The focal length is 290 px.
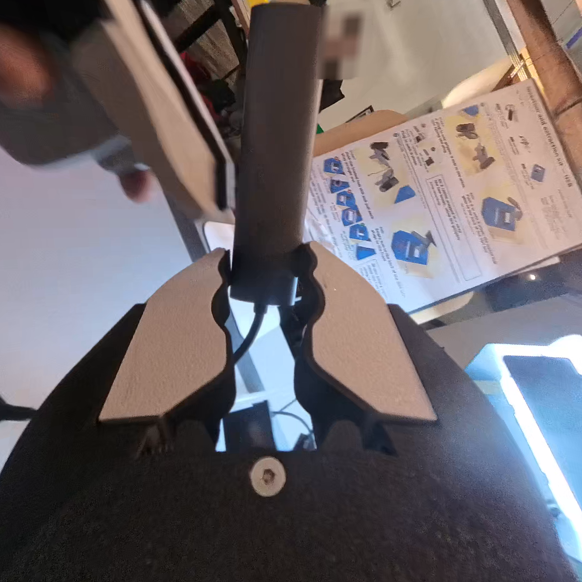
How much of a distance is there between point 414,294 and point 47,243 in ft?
1.56

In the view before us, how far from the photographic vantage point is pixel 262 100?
0.10 meters

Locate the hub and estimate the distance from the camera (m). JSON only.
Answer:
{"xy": [276, 131], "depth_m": 0.104}

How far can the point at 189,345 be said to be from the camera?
0.256 ft

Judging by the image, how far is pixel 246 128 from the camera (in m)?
0.10

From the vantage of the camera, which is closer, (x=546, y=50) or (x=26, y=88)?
(x=26, y=88)

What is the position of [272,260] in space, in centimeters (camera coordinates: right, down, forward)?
(-0.8, -1.3, 12.0)

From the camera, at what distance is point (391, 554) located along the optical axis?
0.05 meters

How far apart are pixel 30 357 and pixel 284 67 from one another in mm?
272

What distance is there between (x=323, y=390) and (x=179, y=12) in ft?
12.55

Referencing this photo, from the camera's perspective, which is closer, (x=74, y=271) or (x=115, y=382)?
(x=115, y=382)

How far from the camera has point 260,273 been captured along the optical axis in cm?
12.2

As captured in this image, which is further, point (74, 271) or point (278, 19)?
point (74, 271)

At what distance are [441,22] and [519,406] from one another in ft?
16.42

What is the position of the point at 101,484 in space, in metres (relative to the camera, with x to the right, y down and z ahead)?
(-0.031, 0.032, 0.049)

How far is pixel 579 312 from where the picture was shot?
4.16 metres

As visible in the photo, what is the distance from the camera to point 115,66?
0.07 metres

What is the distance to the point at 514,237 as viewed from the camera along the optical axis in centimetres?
49.3
